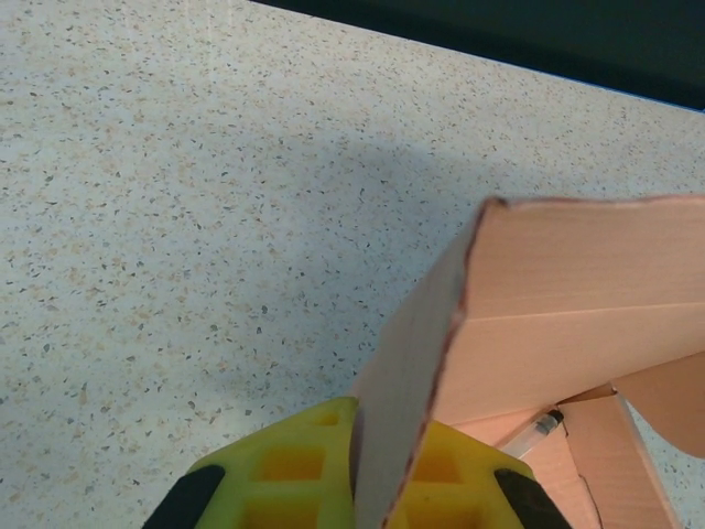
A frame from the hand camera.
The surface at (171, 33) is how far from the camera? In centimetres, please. 30.8 cm
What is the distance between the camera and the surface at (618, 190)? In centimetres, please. 34.4 cm
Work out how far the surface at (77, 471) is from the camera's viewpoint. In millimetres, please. 174 mm
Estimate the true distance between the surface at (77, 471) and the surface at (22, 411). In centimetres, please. 3.5 cm
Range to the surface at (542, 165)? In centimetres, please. 33.6 cm
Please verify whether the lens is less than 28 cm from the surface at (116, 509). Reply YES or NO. YES
